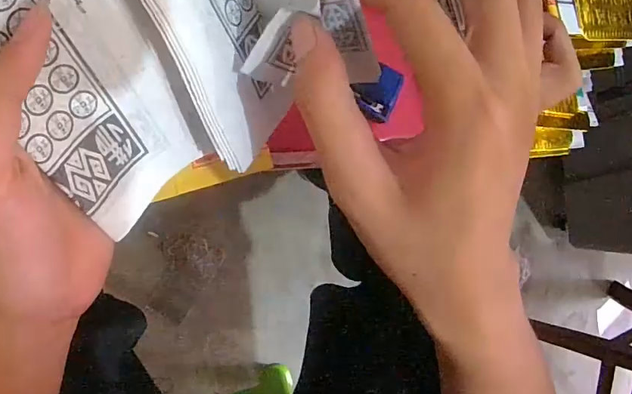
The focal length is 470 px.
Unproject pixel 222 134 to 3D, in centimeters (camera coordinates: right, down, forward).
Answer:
(-3.7, -2.5, 18.3)

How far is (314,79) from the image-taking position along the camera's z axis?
158 millimetres

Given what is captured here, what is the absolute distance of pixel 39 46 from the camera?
11.8 cm

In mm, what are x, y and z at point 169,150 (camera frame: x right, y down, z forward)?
(-64, -20, 197)

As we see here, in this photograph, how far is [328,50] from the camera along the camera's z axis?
0.521 feet

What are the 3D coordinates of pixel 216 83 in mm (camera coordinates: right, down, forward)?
(-37, -44, 172)

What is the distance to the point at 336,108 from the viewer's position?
15.9cm

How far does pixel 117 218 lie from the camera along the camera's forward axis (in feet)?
0.610

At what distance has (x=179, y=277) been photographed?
2.382 feet

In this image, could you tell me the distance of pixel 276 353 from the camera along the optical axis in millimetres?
773

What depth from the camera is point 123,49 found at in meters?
0.153

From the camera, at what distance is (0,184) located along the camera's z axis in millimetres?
119
